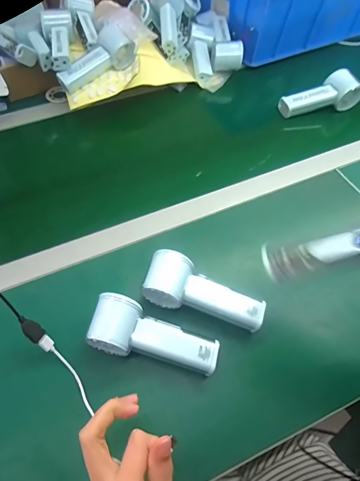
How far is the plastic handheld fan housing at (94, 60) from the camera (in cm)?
62.0
